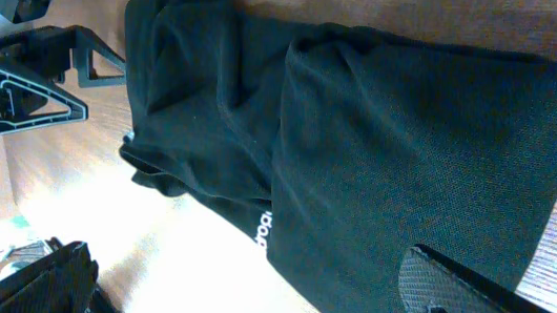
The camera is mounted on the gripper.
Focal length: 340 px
### Is the black fabric at (384, 137) positioned right of where the gripper is?
a) No b) Yes
b

### In the wrist camera image, does the small white logo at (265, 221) need to be moved right or left to be at the black fabric at (384, 137)?
a) right b) left
a

### To end up at the small white logo, does the black fabric at (384, 137) have to move farther from the camera or closer to it?
a) farther b) closer
a

